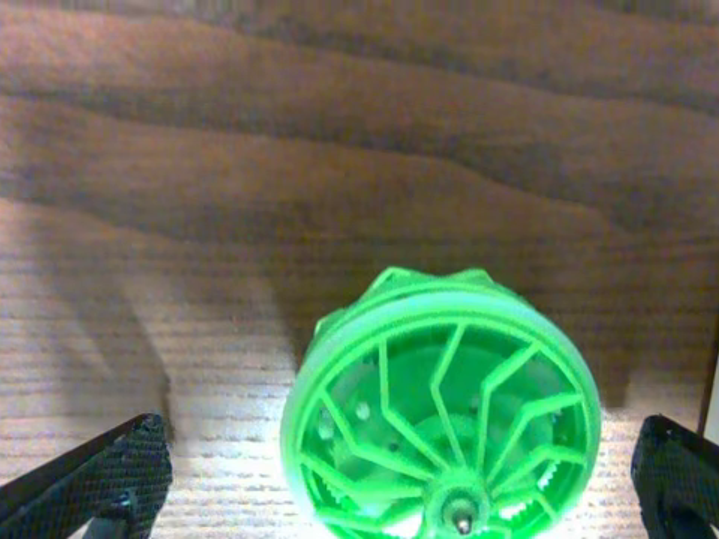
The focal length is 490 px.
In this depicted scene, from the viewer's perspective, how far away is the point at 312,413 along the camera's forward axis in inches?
3.24

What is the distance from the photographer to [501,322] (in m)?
0.078

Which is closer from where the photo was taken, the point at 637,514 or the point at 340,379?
the point at 340,379

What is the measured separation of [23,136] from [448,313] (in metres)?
0.078

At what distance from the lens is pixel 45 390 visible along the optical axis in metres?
0.099

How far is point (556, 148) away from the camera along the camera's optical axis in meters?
0.086

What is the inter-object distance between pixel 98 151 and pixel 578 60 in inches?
3.36

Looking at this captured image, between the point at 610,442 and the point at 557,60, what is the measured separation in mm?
80

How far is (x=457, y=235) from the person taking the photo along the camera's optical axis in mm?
91

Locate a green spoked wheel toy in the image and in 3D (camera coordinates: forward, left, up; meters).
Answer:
(444,404), at (0.078, -0.014, -0.022)

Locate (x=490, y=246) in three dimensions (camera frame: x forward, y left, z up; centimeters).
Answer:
(9.1, -2.5, 0.4)

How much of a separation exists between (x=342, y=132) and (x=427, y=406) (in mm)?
49

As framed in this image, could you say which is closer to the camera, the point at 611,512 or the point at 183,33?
the point at 183,33

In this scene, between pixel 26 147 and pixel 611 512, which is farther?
pixel 611 512

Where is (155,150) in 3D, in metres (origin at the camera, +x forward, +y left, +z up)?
(0.087, 0.035, 0.021)

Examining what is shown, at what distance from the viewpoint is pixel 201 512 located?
0.107m

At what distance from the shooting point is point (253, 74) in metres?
0.084

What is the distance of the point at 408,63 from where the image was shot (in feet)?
0.272
